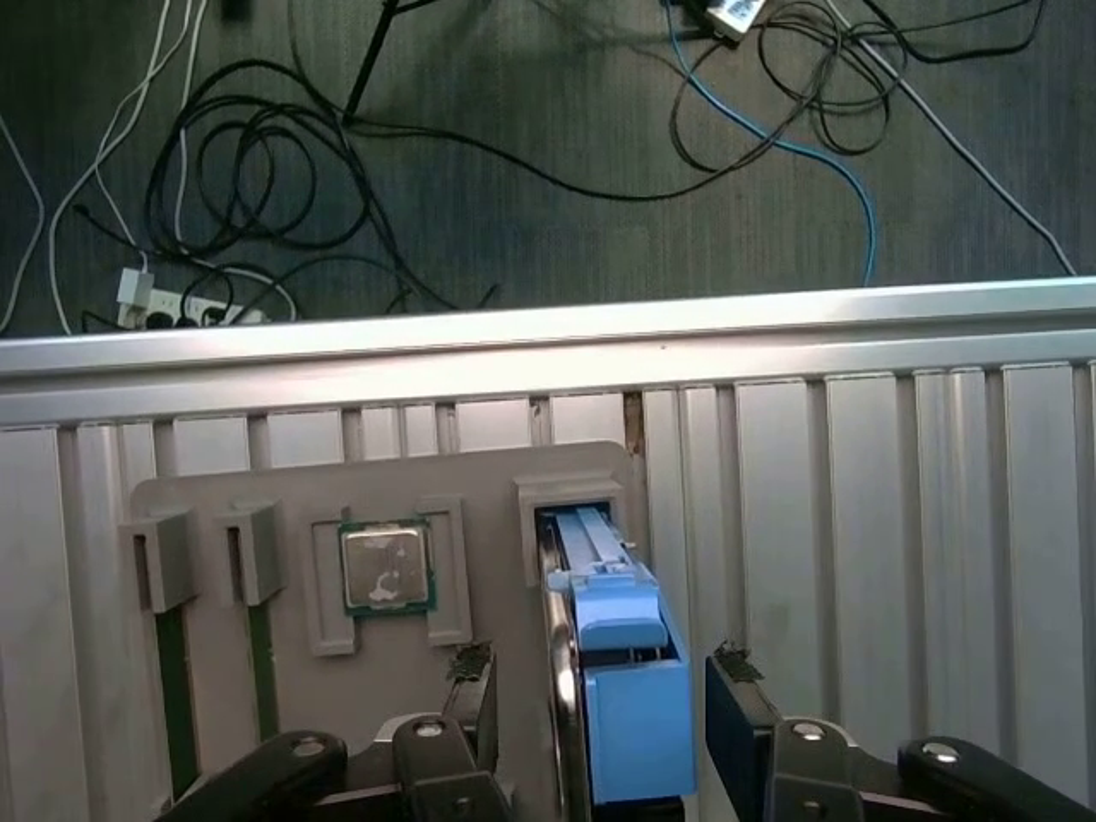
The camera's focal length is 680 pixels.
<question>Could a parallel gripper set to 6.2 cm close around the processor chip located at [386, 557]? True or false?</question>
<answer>true</answer>
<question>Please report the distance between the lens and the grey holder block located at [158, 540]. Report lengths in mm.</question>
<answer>254 mm</answer>
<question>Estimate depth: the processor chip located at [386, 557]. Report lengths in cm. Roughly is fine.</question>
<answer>27 cm</answer>
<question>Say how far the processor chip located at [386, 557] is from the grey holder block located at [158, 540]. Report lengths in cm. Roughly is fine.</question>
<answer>9 cm</answer>
